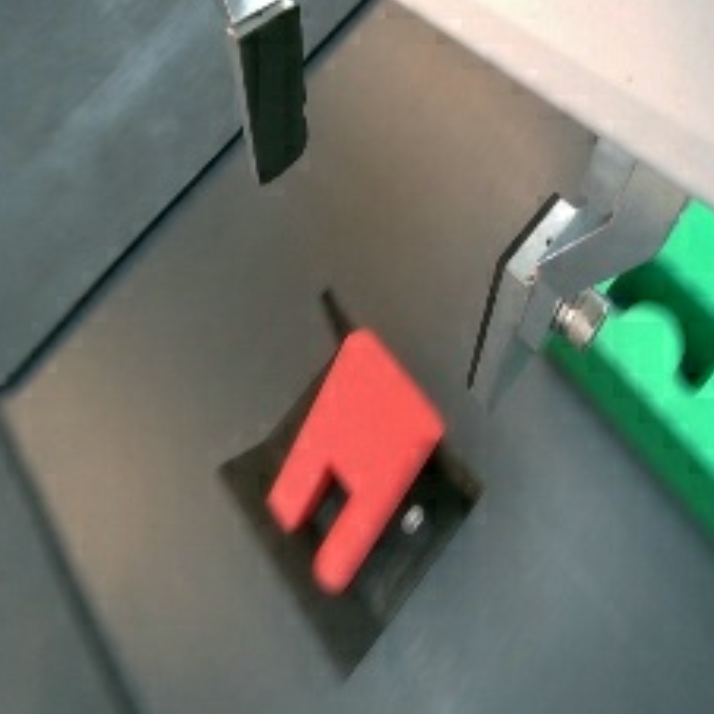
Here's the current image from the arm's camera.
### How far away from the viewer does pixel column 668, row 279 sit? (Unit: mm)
290 mm

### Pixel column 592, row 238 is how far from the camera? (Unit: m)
0.094 m

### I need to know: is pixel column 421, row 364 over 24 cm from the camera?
Yes

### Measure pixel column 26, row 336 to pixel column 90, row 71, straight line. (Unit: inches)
6.2 in

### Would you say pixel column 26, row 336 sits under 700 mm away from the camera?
Yes

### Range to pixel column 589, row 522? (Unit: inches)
11.9 in

